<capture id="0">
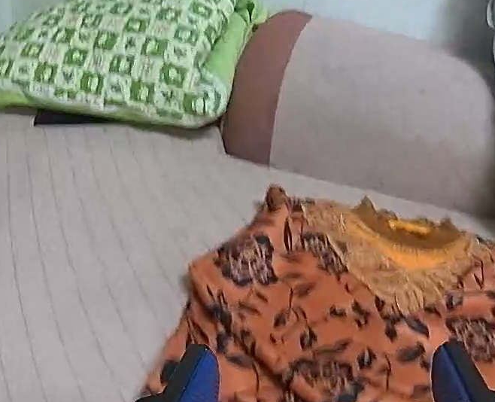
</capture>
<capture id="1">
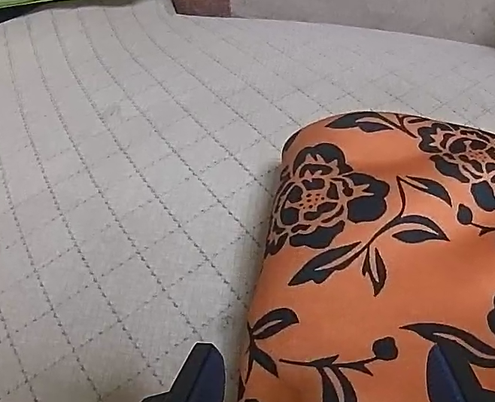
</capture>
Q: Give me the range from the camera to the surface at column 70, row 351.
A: 24.9 cm
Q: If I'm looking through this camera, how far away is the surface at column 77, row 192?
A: 34.0 cm
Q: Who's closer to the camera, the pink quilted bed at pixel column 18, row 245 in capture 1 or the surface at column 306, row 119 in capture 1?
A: the pink quilted bed at pixel column 18, row 245 in capture 1
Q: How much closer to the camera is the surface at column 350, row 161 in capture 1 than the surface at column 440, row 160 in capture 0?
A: 49.9 cm
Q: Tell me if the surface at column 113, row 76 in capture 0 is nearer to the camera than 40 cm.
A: no
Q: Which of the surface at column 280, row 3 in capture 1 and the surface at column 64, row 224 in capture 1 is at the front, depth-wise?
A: the surface at column 64, row 224 in capture 1
